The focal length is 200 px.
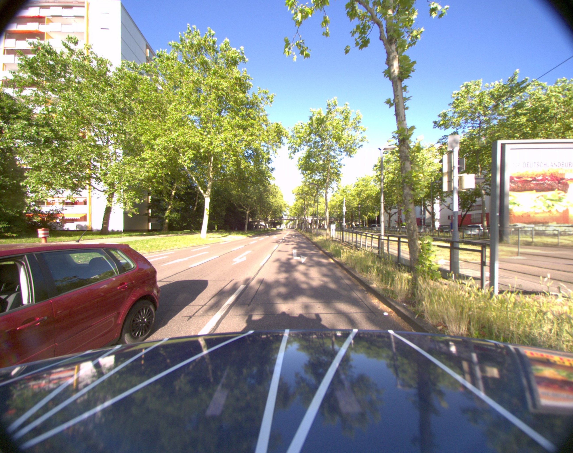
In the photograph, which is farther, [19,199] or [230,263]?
[19,199]

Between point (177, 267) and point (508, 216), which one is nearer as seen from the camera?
point (508, 216)

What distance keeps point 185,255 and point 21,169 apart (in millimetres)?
13856

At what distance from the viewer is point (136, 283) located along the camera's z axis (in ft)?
9.41

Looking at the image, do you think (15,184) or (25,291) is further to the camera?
(15,184)

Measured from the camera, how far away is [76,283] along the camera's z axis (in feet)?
8.08

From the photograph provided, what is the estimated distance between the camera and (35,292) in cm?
184

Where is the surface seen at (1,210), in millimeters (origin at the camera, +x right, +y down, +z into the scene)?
(-19057, -1238, 13383)

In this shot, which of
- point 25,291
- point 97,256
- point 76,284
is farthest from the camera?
point 97,256

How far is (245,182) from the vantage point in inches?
1056

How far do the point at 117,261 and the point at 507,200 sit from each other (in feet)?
19.3

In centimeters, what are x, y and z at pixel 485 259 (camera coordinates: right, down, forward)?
(344, 54, 350)

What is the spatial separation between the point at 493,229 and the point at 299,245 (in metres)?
14.1

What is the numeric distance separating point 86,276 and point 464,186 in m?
8.00

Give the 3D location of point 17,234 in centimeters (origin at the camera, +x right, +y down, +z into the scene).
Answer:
(-1876, 39, 1396)

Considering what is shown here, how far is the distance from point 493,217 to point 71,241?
77.3 ft

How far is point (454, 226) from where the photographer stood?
544cm

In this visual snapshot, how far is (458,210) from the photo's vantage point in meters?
5.43

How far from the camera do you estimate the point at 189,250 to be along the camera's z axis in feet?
52.4

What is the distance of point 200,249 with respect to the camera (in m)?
15.9

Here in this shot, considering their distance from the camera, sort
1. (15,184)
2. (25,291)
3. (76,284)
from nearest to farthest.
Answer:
(25,291) < (76,284) < (15,184)

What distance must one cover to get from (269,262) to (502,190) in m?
7.95

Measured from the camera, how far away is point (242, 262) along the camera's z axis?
32.4 feet
